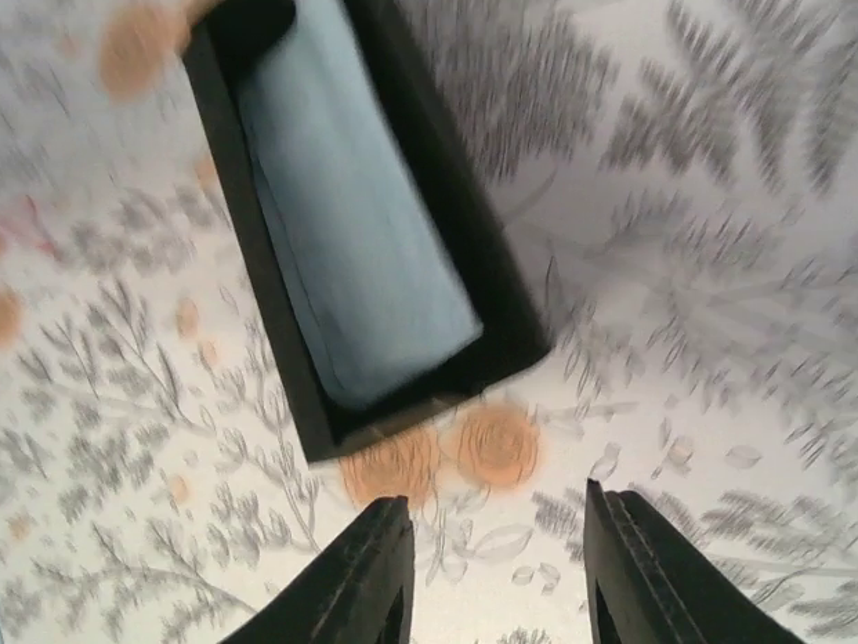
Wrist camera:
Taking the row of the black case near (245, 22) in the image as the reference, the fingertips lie below it.
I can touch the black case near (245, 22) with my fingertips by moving 3.9 in left, 3.0 in up and 6.6 in forward.
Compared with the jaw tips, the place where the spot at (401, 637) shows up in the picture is lower.
